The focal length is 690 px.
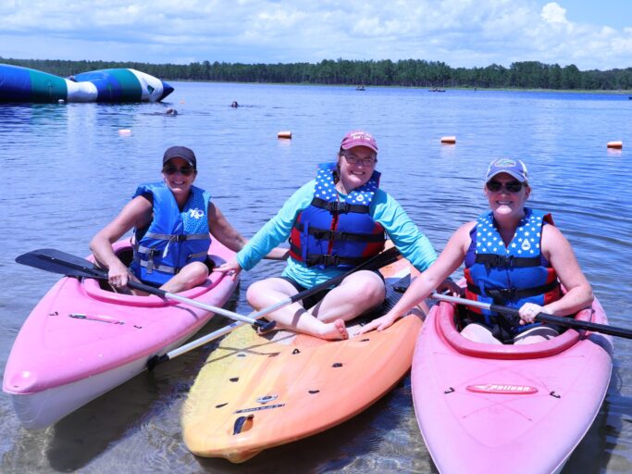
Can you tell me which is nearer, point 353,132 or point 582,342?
point 582,342

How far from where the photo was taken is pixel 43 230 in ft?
25.6

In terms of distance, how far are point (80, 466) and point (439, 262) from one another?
2.06m

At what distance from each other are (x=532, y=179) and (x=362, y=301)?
9106 mm

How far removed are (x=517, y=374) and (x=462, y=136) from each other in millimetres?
19149

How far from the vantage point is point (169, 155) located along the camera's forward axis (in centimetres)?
442

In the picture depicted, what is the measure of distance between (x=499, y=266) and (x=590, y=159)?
12.7 meters

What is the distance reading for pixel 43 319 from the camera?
3814 millimetres

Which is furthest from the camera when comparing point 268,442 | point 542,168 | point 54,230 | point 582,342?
point 542,168

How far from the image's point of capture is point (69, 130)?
65.2 feet

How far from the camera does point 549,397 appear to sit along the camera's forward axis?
299cm

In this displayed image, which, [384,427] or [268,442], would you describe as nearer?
[268,442]

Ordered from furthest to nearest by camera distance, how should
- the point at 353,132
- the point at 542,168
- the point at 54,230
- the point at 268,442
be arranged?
the point at 542,168
the point at 54,230
the point at 353,132
the point at 268,442

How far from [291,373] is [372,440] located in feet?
1.71

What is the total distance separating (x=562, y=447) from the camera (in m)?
2.73

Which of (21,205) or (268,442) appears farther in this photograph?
(21,205)

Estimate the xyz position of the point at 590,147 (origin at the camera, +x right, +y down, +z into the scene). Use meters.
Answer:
(7.12, -2.31, 17.97)

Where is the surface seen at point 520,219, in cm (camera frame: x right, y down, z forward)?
(107, -9, 363)

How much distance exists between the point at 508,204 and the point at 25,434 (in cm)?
269

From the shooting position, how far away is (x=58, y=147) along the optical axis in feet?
52.5

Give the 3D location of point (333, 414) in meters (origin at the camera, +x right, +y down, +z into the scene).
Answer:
(0.08, 0.81, 3.19)

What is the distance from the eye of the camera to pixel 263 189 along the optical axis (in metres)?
10.9

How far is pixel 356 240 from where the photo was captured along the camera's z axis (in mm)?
4277
